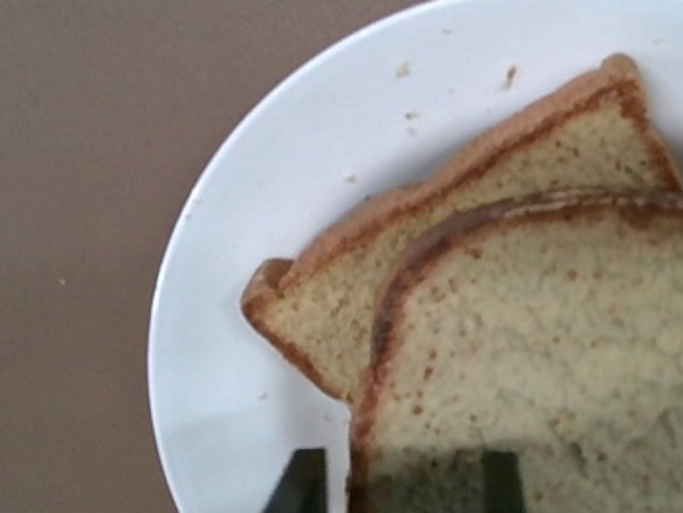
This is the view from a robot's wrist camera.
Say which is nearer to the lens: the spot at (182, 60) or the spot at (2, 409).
spot at (182, 60)
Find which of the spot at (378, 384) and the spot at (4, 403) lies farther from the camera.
spot at (4, 403)
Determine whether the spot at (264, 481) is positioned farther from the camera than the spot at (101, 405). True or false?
False.
